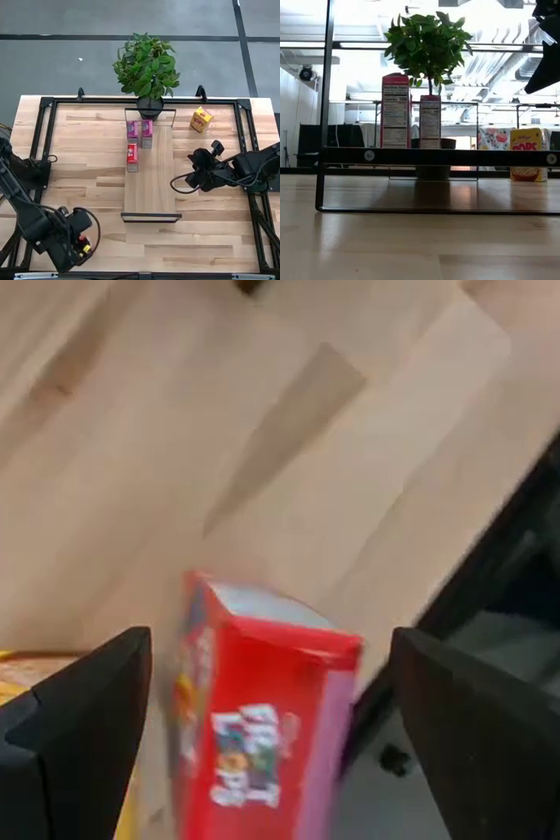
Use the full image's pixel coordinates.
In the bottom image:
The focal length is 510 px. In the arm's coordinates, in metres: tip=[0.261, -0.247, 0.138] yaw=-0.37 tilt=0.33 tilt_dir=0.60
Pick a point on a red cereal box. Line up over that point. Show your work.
Red cereal box: at (260, 708)
Where the gripper would land: (250, 627)
Error right in the image ≈ 0.002 m
Error up in the image ≈ -0.023 m
Image right, in the arm's axes = (cos(yaw), sin(yaw)) = (cos(-0.37), sin(-0.37)) = (0.932, -0.362)
Image up, in the arm's axes = (-sin(yaw), cos(yaw)) = (0.362, 0.932)
Move = error right × image right + error up × image up = 0.002 × (0.932, -0.362) + (-0.023) × (0.362, 0.932) = (-0.006, -0.022) m
Goal = tip + move = (0.261, -0.247) + (-0.006, -0.022) = (0.255, -0.269) m
Distance to move = √((-0.006)² + (-0.022)²) = 0.023 m
Lined up already (within 0.02 m)? 0.023 ≥ 0.02, so no
